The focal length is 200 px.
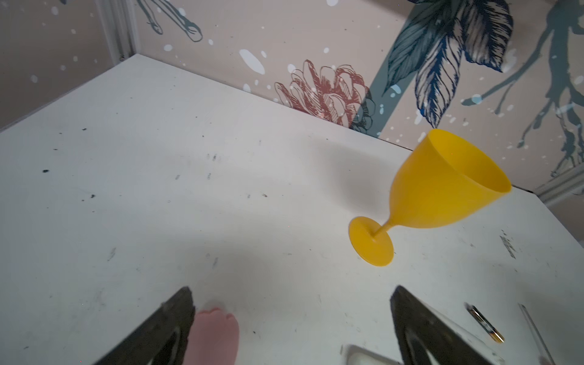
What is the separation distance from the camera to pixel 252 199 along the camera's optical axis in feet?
0.965

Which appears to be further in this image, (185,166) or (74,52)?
(74,52)

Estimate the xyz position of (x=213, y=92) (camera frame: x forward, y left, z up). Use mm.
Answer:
(430, 162, 168)

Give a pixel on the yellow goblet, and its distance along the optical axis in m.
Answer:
[443,192], 0.189 m

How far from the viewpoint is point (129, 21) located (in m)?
0.424

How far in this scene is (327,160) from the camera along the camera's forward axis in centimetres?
40.4

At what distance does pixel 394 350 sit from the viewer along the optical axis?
8.97 inches

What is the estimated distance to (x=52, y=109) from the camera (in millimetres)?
286

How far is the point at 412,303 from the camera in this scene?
0.080 meters

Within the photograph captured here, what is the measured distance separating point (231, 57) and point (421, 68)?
42.7cm

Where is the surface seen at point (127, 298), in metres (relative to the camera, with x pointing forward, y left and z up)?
(0.187, 0.149, -0.103)

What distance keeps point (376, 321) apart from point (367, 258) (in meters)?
0.071

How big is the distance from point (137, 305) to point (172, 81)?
37.7cm

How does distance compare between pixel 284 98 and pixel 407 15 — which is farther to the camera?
pixel 284 98

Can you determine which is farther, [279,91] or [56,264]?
[279,91]

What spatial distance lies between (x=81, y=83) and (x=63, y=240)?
349 mm

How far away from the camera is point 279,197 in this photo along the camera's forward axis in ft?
1.024

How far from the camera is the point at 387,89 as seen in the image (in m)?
0.492
